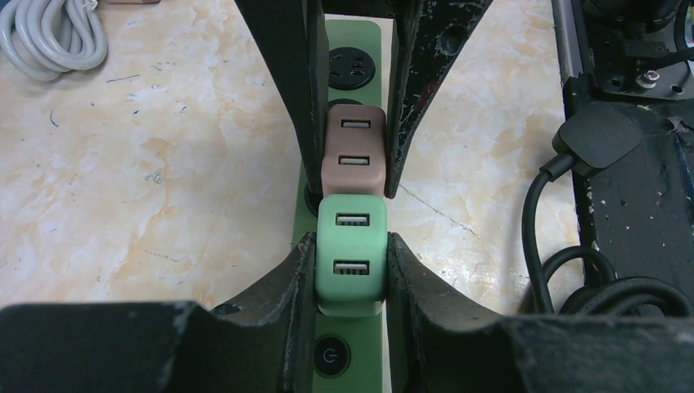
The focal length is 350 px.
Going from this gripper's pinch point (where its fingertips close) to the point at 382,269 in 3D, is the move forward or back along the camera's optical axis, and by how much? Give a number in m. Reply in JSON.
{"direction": "back", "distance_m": 0.028}

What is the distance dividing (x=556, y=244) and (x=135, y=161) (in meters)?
0.27

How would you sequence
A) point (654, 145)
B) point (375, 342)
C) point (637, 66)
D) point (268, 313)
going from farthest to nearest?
1. point (637, 66)
2. point (654, 145)
3. point (375, 342)
4. point (268, 313)

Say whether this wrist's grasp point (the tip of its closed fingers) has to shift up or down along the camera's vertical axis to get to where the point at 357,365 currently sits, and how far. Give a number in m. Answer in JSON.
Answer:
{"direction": "down", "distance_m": 0.053}

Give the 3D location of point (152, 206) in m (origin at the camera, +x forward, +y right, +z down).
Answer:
(0.218, -0.124, 0.006)

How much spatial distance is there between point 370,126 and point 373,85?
0.09 m

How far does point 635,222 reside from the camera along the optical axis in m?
0.21

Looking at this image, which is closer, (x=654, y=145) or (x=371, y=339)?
(x=371, y=339)

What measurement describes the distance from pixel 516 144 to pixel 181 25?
0.28m

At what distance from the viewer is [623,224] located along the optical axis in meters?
0.21

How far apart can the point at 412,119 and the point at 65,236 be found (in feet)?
0.71

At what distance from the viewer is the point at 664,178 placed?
223 millimetres

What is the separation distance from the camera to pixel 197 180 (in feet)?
0.74

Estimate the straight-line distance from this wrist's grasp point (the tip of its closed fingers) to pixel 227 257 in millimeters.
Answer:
92

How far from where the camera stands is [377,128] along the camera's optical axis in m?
0.15

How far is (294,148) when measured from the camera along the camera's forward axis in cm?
23.8

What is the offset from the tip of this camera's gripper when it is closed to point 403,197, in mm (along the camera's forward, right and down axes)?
(72, 32, -19)

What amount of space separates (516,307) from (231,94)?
0.23 m

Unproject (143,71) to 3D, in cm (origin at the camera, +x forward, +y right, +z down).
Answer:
(27.3, -16.3, -9.7)

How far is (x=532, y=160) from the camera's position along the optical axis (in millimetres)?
234

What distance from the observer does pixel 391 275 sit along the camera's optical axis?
10.9cm

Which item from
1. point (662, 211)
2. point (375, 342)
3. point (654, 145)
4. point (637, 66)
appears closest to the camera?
point (375, 342)

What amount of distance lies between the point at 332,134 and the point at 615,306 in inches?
6.12

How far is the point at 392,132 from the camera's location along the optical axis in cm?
13.3

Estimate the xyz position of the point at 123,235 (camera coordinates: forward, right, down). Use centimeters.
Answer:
(21.0, -13.7, 2.3)

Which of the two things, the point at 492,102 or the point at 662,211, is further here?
the point at 492,102

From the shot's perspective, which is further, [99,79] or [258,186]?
[99,79]
